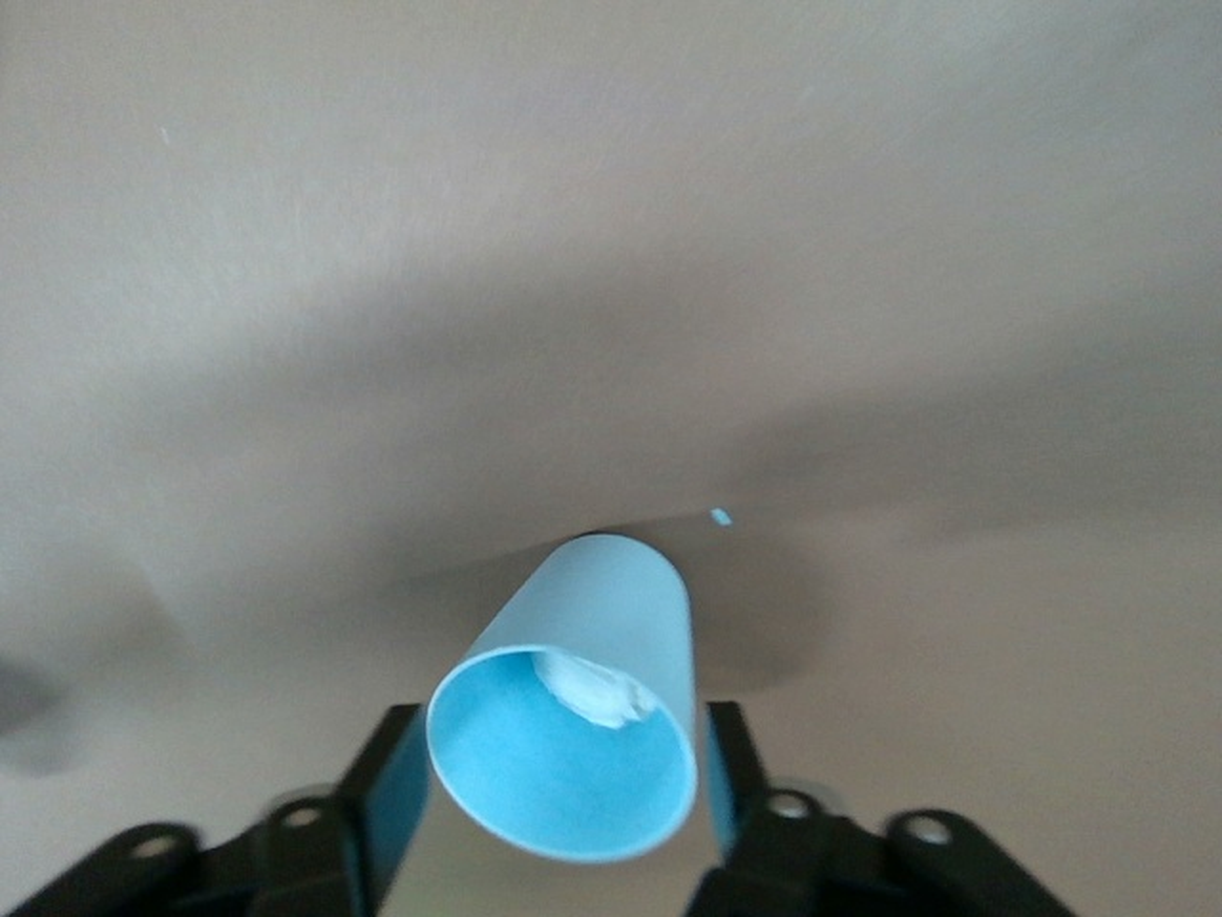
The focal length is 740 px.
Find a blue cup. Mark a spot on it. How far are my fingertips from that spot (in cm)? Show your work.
Where the fingertips would meet: pixel (566, 730), depth ~ 16.4 cm
Blue cup: pixel (583, 788), depth ~ 20.5 cm
Ahead = object depth - fingertip depth = 20.5 - 16.4 = 4.1 cm
Right of the fingertips ~ 0.2 cm
Down from the fingertips ~ 3.1 cm
Total distance = sqrt(ahead**2 + right**2 + down**2) = sqrt(4.1**2 + 0.2**2 + 3.1**2) = 5.1 cm
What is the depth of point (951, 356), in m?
0.223
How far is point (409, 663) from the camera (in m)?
0.310
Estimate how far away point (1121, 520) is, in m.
0.231
